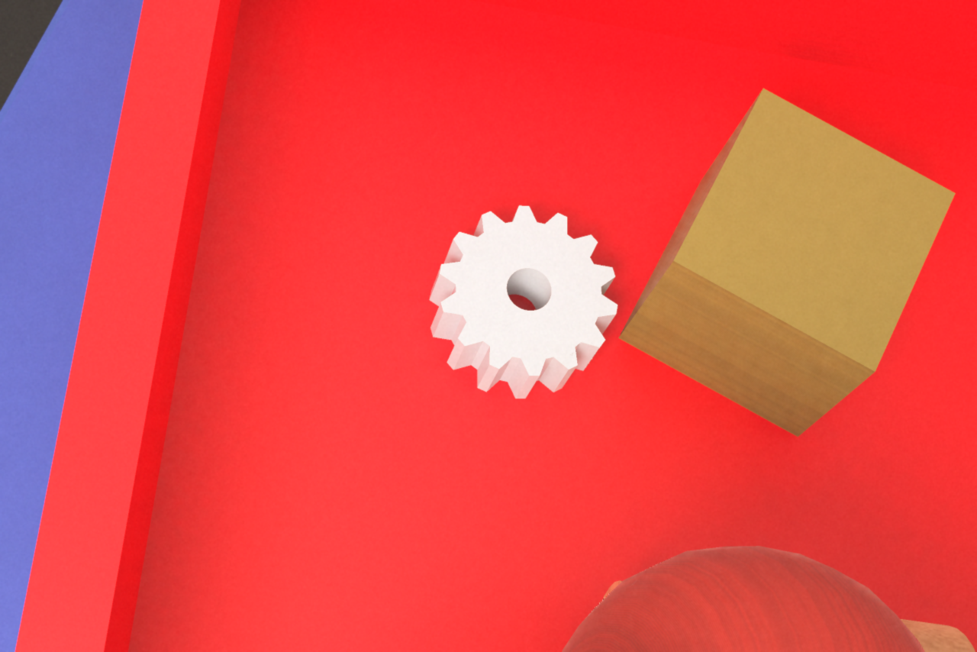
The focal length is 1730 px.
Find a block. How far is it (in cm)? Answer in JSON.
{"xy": [788, 266], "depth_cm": 33.7}
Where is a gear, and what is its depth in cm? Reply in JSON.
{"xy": [535, 277], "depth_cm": 36.2}
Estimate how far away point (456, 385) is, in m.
0.363
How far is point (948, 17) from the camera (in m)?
0.384
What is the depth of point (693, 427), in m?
0.369
